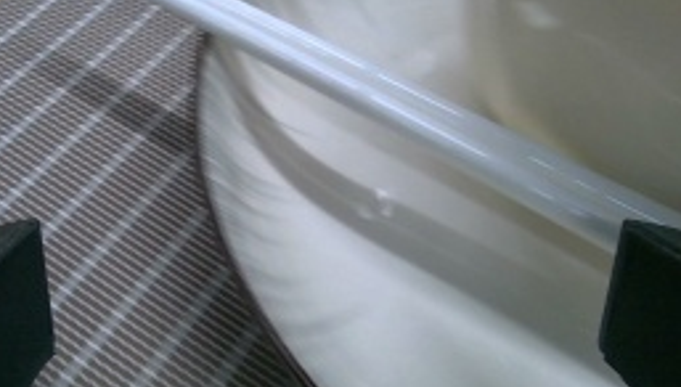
Query: What's the distance from my viewpoint to the cream bowl at [666, 35] (millimetres)? Number only.
Result: 86
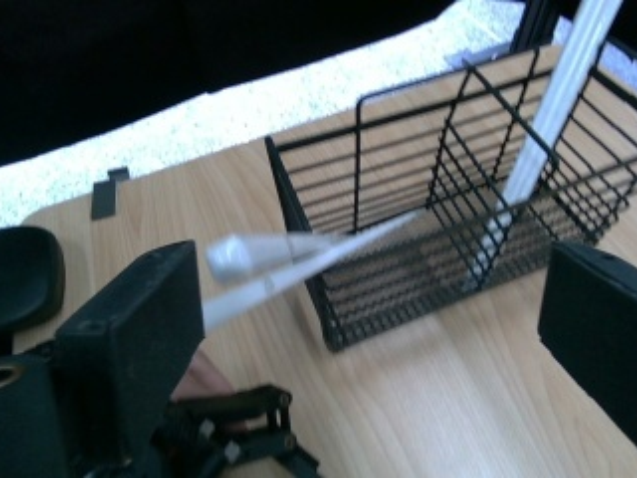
Query: What's the distance from my viewpoint to the spot at [363, 62] (millimetres)? Number only.
Result: 1536
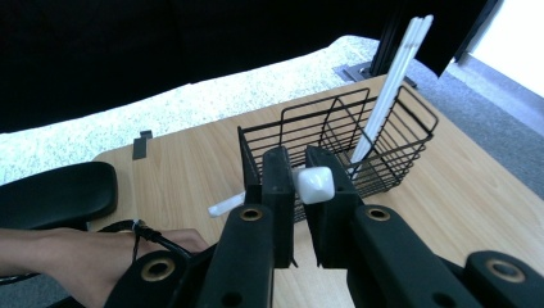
Query: What's the distance from my viewpoint to the leaning sticks at [393, 87] (millimetres)? Number only.
Result: 328
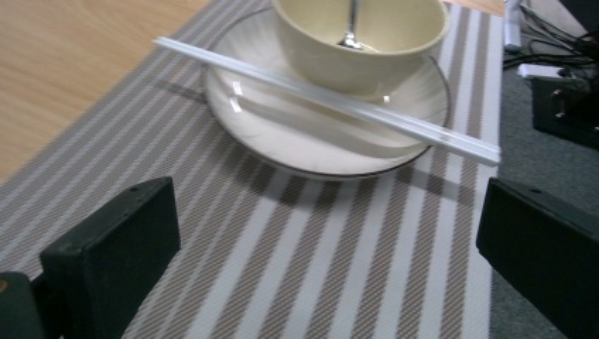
Query: What's the distance from my viewpoint to the plate at [247, 120] (millimetres)? Number only.
Result: 224
